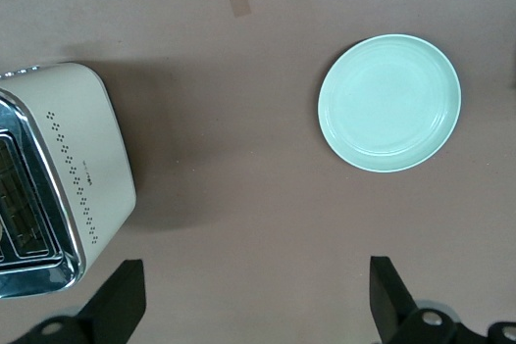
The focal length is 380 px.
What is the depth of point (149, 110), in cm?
55.7
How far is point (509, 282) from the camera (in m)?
0.64
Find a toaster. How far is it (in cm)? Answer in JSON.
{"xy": [48, 160], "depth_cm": 39.3}
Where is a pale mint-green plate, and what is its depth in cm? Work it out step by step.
Pixel: (390, 94)
Edge pixels: (338, 154), (440, 52)
Span in pixels = sqrt((440 - 338)**2 + (154 - 52)**2) = 144 px
Actual span ~ 19.9 cm
Distance from the camera = focal length * actual span / span in pixels = 380 * 19.9 / 144 = 52.5 cm
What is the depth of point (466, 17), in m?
0.51
